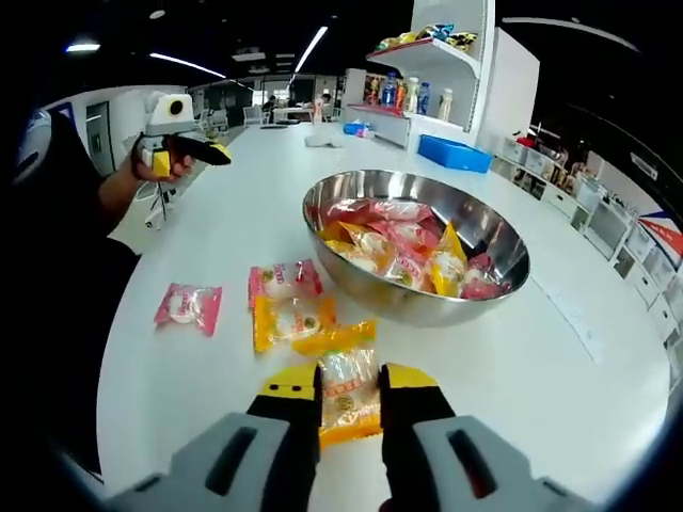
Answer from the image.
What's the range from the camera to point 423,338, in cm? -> 18.6
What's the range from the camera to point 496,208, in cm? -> 47.4
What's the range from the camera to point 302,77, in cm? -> 495.6
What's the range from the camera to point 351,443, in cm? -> 11.2
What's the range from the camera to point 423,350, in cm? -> 17.7
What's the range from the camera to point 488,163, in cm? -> 76.2
